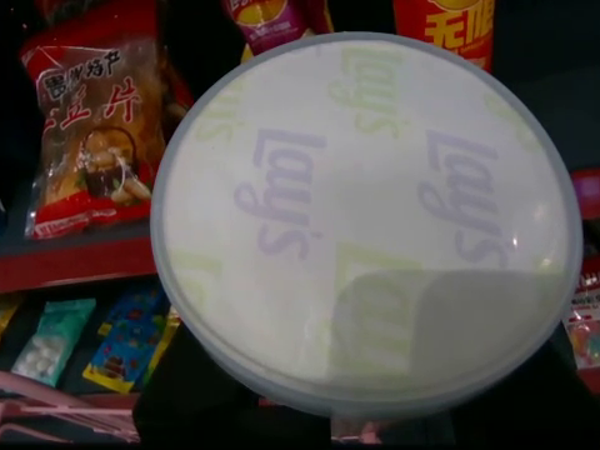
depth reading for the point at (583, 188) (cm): 30.2
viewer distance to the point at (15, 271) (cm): 45.1
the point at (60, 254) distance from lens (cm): 42.7
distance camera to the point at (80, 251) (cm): 41.8
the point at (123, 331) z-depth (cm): 82.4
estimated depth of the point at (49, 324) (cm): 88.6
